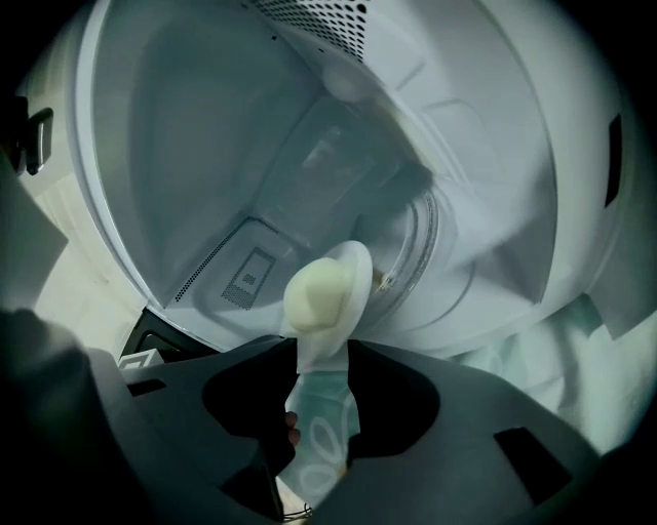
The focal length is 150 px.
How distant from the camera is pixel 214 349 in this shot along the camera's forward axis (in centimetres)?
17.5

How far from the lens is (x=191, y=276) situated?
18.7cm

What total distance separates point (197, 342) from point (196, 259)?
0.12 meters

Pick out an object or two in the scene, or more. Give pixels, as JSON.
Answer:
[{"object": "glass turntable", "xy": [436, 237]}]

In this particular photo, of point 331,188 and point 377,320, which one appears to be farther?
point 331,188

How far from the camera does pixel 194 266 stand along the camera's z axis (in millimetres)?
194

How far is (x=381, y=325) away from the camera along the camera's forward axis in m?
0.12

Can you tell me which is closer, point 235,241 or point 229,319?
point 229,319

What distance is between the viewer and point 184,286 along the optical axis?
0.17m

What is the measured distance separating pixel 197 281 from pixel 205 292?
2.1cm

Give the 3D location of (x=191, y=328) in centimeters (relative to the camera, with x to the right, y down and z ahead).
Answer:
(-18.4, 9.1, 16.2)

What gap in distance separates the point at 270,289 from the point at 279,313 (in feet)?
0.18

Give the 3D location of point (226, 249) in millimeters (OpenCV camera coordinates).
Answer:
(-182, -22, 253)

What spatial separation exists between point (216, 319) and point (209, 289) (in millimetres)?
48

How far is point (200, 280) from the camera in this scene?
0.653 feet

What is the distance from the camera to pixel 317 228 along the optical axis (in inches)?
12.79

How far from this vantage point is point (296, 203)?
296 mm

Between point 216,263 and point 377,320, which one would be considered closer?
point 377,320
